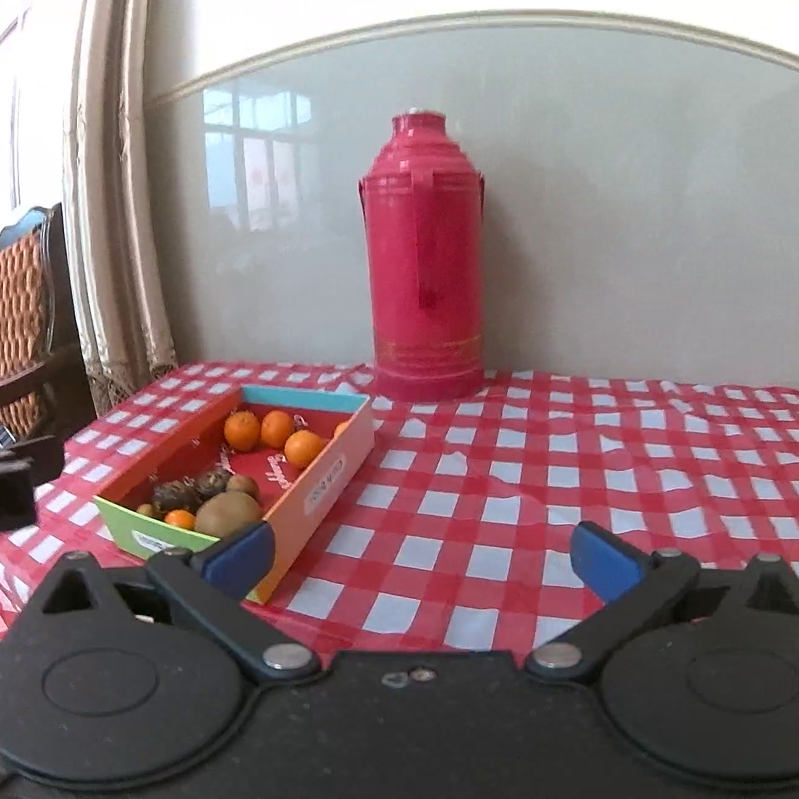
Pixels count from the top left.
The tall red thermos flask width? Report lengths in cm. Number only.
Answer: 13.5
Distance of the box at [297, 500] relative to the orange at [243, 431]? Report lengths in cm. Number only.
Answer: 17.4
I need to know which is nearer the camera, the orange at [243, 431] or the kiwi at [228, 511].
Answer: kiwi
